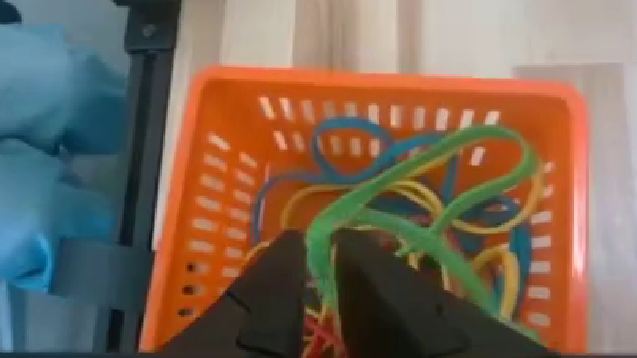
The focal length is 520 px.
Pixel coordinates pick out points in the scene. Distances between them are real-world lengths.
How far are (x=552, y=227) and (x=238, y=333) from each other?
0.108 metres

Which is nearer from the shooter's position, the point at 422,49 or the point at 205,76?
the point at 205,76

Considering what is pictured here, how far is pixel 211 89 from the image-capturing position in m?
0.157

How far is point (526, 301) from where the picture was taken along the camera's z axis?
157 millimetres

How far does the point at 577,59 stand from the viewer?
20.1 centimetres

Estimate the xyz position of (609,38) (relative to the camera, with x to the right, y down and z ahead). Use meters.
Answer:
(0.108, -0.053, 0.201)

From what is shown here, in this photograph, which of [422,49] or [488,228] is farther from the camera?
[422,49]

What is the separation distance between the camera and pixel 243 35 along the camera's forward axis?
8.75 inches

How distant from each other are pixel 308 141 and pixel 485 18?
0.092 meters

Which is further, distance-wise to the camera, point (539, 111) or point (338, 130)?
point (338, 130)

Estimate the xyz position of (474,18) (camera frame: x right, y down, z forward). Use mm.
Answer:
(62, -64, 210)

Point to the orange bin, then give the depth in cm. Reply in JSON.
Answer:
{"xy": [211, 189], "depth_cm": 17.1}

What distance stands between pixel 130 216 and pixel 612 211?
0.599 feet

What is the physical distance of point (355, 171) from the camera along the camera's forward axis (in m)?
0.187

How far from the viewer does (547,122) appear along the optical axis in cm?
14.6

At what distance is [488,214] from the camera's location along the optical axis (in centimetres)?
16.9

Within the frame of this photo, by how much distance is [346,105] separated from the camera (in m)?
0.157

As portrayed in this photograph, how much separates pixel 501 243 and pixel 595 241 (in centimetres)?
4.2
